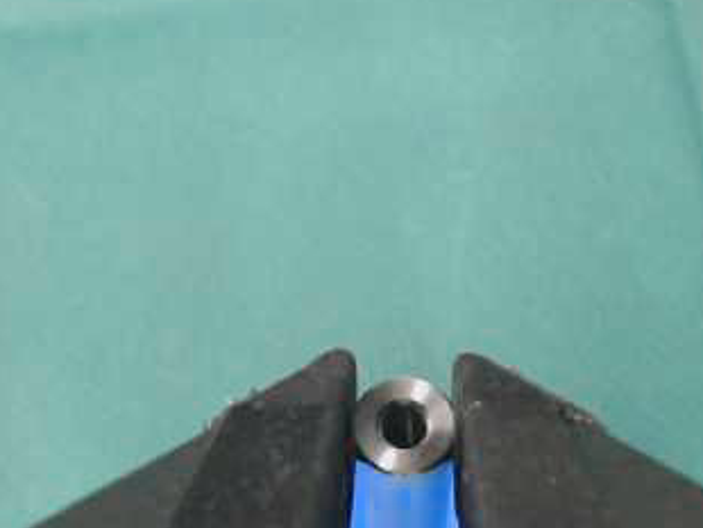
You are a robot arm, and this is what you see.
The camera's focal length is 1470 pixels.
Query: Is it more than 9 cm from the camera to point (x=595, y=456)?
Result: Yes
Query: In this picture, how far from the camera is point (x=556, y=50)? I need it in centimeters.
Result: About 33.4 cm
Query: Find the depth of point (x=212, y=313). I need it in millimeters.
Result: About 305 mm
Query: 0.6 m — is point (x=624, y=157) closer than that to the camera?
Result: Yes
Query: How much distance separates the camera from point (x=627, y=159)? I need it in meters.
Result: About 0.319 m
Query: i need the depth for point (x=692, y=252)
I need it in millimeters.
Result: About 307 mm
